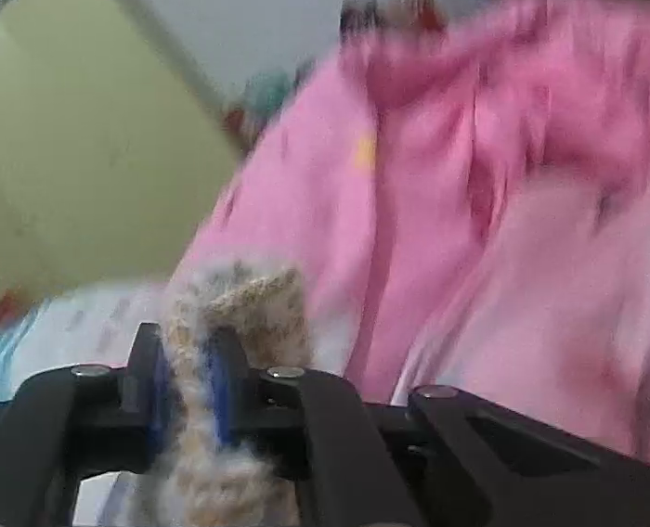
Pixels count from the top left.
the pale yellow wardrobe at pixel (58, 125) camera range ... 220.3 centimetres.
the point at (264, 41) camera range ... 248.8 centimetres.
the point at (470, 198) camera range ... 79.7 centimetres.
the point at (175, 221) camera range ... 229.4 centimetres.
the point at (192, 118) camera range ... 222.5 centimetres.
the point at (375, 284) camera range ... 70.2 centimetres.
